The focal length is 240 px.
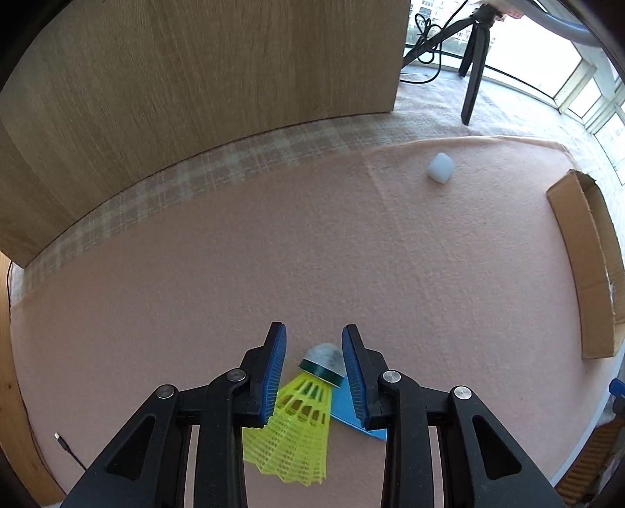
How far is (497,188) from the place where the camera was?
201 mm

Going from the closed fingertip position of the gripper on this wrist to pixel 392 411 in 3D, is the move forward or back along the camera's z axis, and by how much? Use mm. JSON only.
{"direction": "back", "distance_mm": 67}

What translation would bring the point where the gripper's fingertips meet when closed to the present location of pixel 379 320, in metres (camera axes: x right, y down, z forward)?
(0.045, 0.003, 0.029)

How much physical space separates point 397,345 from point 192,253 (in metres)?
0.164

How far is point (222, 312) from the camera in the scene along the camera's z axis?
15.6 cm

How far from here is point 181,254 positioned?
0.166 meters

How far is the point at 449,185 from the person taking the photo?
0.195 meters

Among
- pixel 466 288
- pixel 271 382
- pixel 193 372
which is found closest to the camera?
pixel 271 382

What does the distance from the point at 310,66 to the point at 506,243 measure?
245 millimetres

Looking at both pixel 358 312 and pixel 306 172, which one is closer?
pixel 358 312

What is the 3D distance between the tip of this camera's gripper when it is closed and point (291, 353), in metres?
0.034

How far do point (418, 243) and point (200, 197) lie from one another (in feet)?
0.599

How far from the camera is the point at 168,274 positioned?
161mm

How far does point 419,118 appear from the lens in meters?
0.222

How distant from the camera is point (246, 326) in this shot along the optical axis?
15.4 cm

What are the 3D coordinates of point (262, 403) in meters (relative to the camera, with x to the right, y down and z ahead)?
(-0.017, 0.045, 0.068)

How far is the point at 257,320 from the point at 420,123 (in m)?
0.263

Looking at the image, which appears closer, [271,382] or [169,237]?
[271,382]

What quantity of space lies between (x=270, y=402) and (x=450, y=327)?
14.8cm

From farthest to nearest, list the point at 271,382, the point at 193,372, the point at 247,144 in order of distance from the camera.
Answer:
the point at 247,144 → the point at 193,372 → the point at 271,382

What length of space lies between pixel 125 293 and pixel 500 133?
0.495 m

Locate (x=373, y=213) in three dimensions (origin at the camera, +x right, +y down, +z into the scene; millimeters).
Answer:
(46, -41, 181)

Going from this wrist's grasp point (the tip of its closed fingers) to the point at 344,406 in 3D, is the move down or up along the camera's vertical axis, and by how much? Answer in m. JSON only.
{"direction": "down", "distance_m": 0.057}

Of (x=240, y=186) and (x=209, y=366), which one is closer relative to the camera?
(x=209, y=366)

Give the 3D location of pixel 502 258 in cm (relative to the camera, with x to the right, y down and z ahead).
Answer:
(18.1, -0.8, 17.8)

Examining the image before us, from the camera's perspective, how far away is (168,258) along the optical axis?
164 millimetres

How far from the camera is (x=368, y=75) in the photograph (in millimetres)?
171
